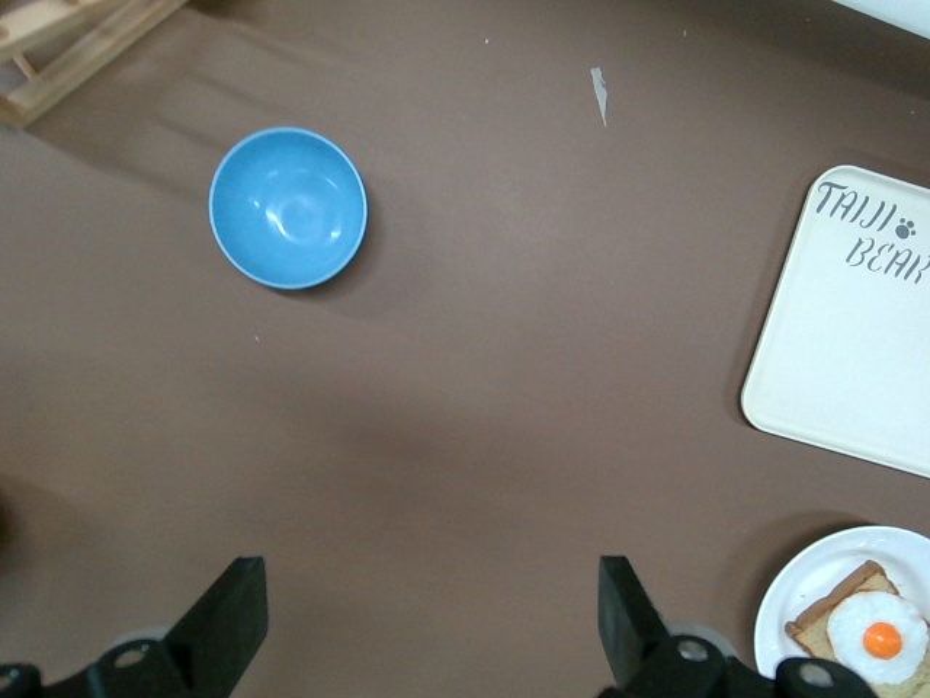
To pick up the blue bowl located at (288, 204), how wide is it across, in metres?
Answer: 0.133
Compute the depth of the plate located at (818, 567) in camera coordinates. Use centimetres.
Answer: 56.1
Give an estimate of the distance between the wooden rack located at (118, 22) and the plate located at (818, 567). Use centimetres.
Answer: 83.5
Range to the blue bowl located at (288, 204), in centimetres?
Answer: 51.3
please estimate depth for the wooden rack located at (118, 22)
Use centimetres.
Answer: 49.1
